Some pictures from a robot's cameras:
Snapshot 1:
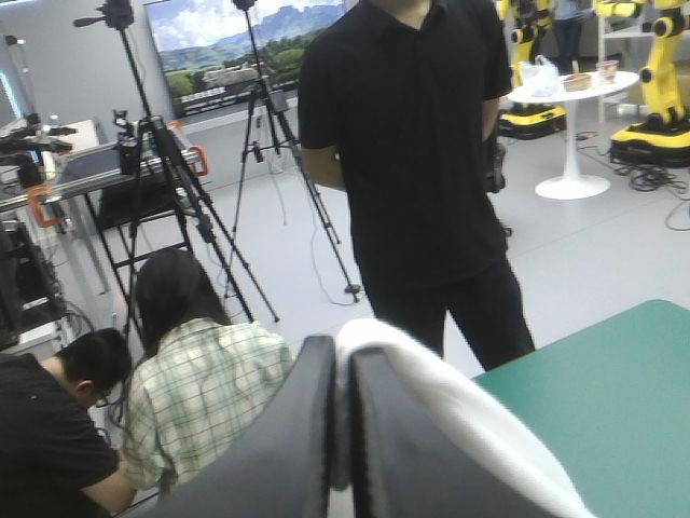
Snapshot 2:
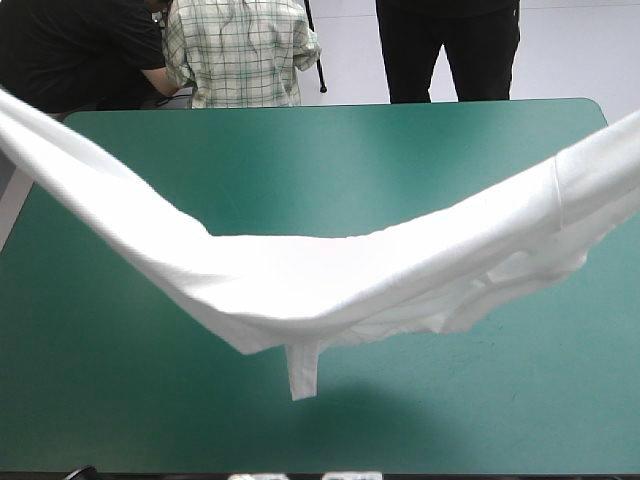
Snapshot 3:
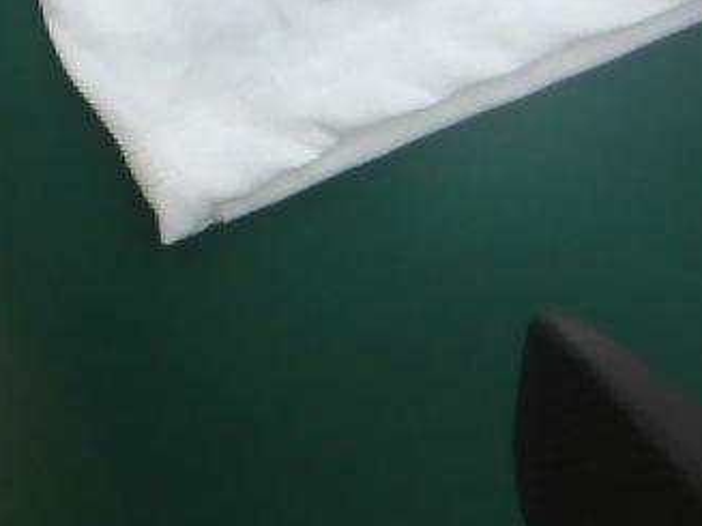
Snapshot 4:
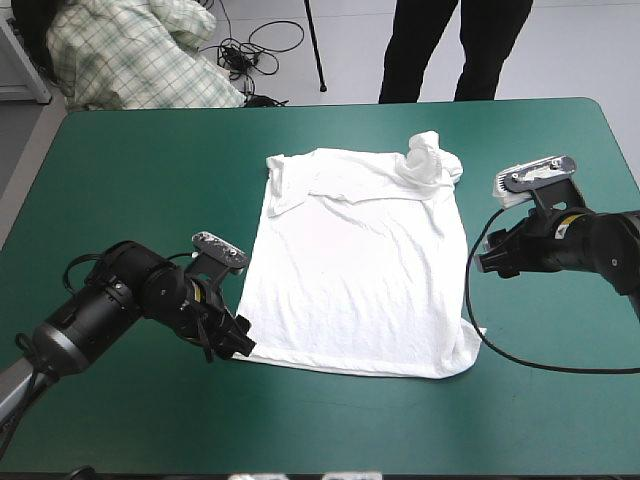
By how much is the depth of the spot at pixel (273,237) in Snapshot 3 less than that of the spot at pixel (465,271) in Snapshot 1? 3.3 feet
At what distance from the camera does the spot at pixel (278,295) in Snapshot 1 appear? 10.1 feet
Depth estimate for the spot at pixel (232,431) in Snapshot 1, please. 3.5 feet
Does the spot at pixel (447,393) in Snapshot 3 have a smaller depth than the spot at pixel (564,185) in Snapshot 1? yes
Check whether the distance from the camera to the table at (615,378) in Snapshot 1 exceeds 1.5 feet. yes
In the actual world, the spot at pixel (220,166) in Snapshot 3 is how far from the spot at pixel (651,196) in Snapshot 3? 0.3 feet
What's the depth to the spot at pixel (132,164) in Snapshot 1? 7.9 feet
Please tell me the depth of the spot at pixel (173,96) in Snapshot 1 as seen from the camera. 14.6 feet
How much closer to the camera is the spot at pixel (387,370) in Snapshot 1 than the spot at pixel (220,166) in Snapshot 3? 0.3 feet
